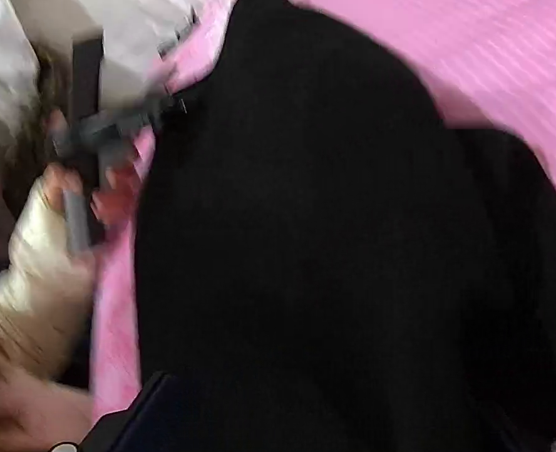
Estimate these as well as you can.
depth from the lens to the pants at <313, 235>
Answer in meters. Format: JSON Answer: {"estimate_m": 0.162}
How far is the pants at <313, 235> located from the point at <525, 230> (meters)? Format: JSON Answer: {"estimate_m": 0.086}
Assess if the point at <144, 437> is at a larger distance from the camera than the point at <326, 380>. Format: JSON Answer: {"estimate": false}
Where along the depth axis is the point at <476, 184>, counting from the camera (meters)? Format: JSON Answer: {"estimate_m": 0.123}
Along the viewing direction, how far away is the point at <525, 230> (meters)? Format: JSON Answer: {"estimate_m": 0.105}
